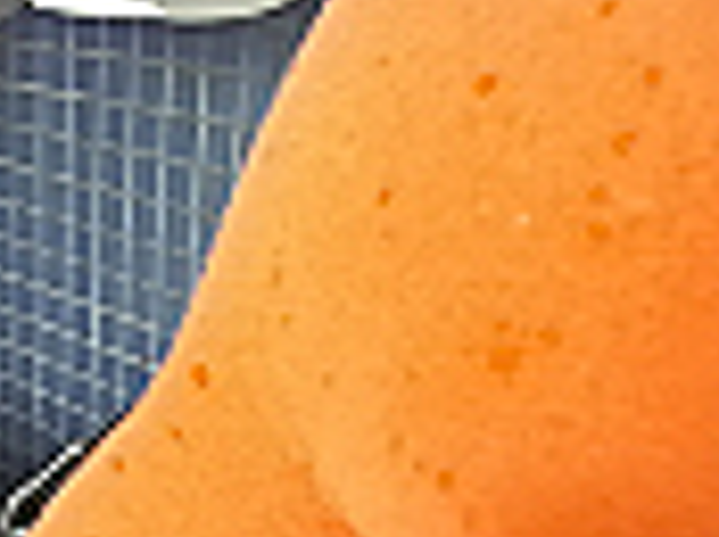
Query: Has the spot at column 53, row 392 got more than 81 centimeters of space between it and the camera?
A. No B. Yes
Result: B. Yes
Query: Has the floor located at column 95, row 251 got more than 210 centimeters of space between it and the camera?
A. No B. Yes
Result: A. No
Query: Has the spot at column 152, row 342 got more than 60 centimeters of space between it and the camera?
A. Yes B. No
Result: A. Yes
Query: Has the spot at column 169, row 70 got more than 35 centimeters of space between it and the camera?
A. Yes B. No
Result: A. Yes
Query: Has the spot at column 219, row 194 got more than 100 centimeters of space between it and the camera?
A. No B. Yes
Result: A. No
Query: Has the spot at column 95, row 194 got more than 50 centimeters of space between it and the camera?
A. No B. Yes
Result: B. Yes
